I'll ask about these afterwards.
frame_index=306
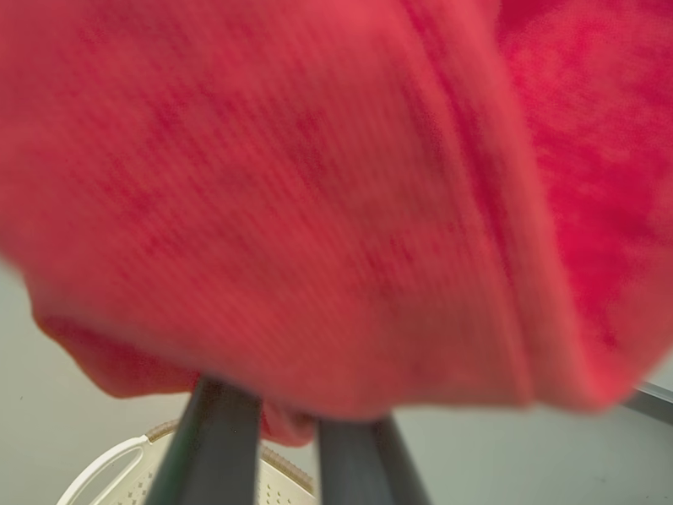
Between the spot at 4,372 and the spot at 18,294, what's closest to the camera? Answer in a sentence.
It's the spot at 4,372.
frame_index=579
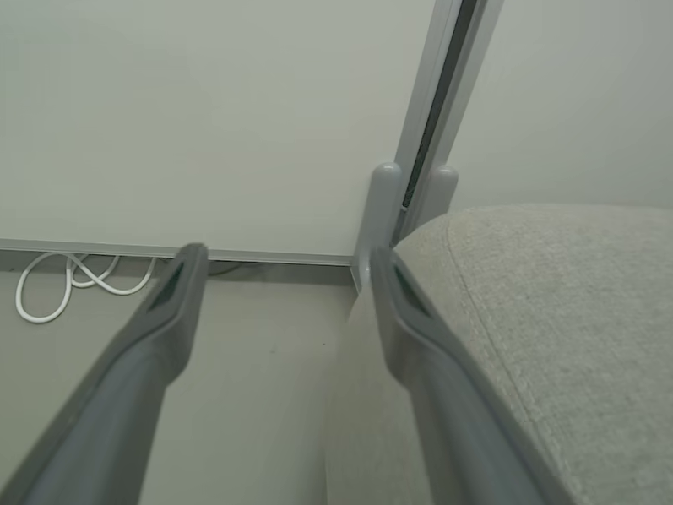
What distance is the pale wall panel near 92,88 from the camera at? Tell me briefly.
44.8 cm.
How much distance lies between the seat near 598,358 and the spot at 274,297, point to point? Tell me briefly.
Roughly 53.8 cm in a straight line.
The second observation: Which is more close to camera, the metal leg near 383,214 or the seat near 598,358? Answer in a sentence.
The seat is the nearer one.
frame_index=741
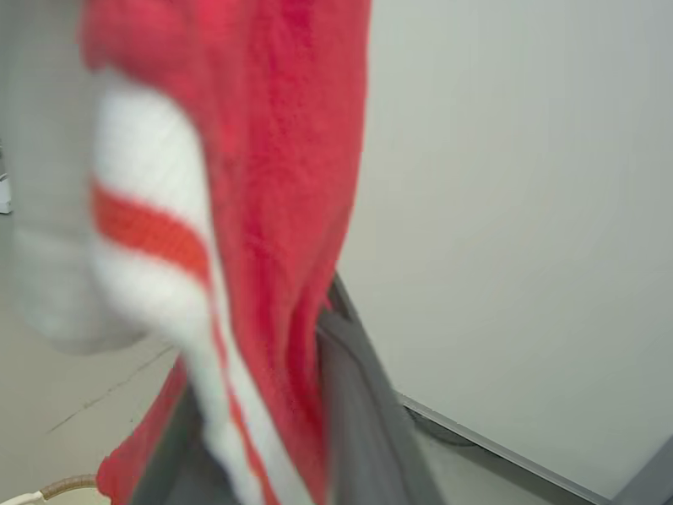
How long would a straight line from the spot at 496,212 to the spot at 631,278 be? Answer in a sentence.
They're about 16.7 cm apart.
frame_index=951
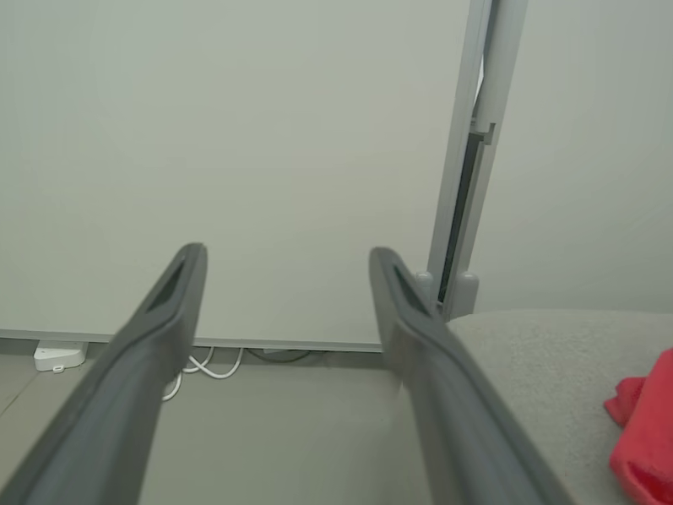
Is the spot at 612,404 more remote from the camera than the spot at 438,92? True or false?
False.
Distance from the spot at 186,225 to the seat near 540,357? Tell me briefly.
Roughly 55.4 cm.
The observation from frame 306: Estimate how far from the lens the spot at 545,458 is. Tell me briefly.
About 61.8 cm.
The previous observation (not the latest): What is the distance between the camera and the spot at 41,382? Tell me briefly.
Somewhere near 63.0 cm.
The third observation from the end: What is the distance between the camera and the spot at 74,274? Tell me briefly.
Close to 62.7 cm.
